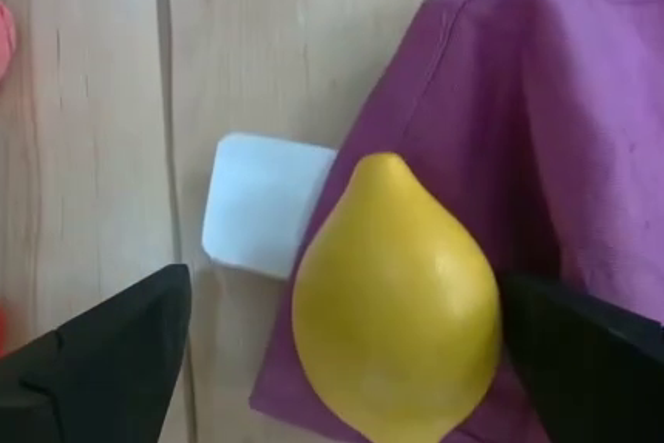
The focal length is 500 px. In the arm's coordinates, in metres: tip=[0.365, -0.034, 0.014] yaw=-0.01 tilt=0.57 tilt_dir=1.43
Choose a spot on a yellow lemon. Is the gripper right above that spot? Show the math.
Yellow lemon: pixel (394, 307)
Going straight down, the gripper lands at: (360, 285)
Error right in the picture ≈ 0.003 m
Error up in the picture ≈ -0.004 m
Picture right, in the arm's axes = (cos(yaw), sin(yaw)) = (cos(-0.01), sin(-0.01)) = (1.000, -0.010)
Picture up, in the arm's axes = (-sin(yaw), cos(yaw)) = (0.010, 1.000)
Move = error right · picture right + error up · picture up = 0.003 · (1.000, -0.010) + (-0.004) · (0.010, 1.000) = (0.003, -0.004) m
Target = tip + move = (0.365, -0.034) + (0.003, -0.004) = (0.368, -0.038) m
Length of the move = √(0.003² + (-0.004)²) = 0.005 m
Lined up (within 0.02 m)? 0.005 < 0.02, so yes
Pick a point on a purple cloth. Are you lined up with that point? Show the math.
Purple cloth: pixel (606, 125)
Going straight down, the gripper lands at: (360, 285)
Error right in the picture ≈ 0.048 m
Error up in the picture ≈ 0.031 m
Picture right, in the arm's axes = (cos(yaw), sin(yaw)) = (cos(-0.01), sin(-0.01)) = (1.000, -0.010)
Picture up, in the arm's axes = (-sin(yaw), cos(yaw)) = (0.010, 1.000)
Move = error right · picture right + error up · picture up = 0.048 · (1.000, -0.010) + 0.031 · (0.010, 1.000) = (0.048, 0.031) m
Target = tip + move = (0.365, -0.034) + (0.048, 0.031) = (0.413, -0.003) m
Length of the move = √(0.048² + 0.031²) = 0.057 m
Lined up (within 0.02 m)? 0.057 ≥ 0.02, so no
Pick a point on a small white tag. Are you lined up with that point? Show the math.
Small white tag: pixel (263, 209)
Going straight down, the gripper lands at: (360, 285)
Error right in the picture ≈ -0.022 m
Error up in the picture ≈ 0.020 m
Picture right, in the arm's axes = (cos(yaw), sin(yaw)) = (cos(-0.01), sin(-0.01)) = (1.000, -0.010)
Picture up, in the arm's axes = (-sin(yaw), cos(yaw)) = (0.010, 1.000)
Move = error right · picture right + error up · picture up = -0.022 · (1.000, -0.010) + 0.020 · (0.010, 1.000) = (-0.022, 0.020) m
Target = tip + move = (0.365, -0.034) + (-0.022, 0.020) = (0.343, -0.014) m
Length of the move = √((-0.022)² + 0.020²) = 0.030 m
Lined up (within 0.02 m)? 0.030 ≥ 0.02, so no
